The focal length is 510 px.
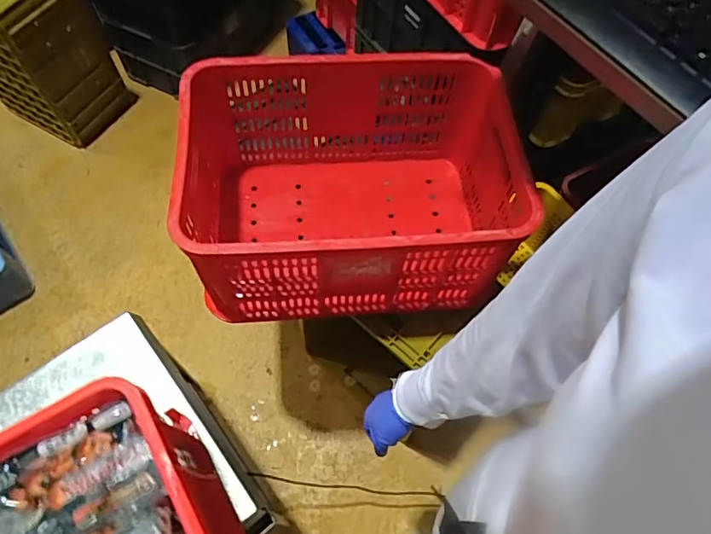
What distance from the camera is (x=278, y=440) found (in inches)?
52.06

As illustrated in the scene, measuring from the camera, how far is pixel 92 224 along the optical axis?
157.2 cm

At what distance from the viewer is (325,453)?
1306 mm

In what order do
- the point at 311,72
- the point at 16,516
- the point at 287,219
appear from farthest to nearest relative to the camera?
the point at 287,219 > the point at 311,72 > the point at 16,516

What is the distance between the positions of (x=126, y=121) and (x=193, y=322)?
800 mm

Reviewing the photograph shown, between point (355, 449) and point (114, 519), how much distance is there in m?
0.746

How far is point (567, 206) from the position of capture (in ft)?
4.563

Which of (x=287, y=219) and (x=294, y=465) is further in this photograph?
(x=294, y=465)

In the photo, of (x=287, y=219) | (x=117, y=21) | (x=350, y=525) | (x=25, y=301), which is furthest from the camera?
(x=117, y=21)

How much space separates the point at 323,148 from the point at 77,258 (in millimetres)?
914

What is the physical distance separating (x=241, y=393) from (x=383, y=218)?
0.670 metres

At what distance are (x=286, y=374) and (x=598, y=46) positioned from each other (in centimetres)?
112.7

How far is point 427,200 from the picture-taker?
3.364 feet

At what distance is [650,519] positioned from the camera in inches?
7.33

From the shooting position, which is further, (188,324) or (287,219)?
(188,324)

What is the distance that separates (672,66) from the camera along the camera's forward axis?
1.472 feet

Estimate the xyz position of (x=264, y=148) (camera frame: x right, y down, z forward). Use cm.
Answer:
(-18.3, -23.8, 102.7)

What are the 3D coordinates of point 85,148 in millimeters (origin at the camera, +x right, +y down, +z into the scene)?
(-893, -391, 1684)

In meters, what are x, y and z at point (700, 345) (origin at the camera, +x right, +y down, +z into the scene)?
(0.130, 0.029, 0.191)

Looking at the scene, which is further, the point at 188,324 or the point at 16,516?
the point at 188,324

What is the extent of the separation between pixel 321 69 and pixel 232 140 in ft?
0.807

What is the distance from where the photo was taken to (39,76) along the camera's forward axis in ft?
4.687

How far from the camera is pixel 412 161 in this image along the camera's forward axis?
1.072 meters
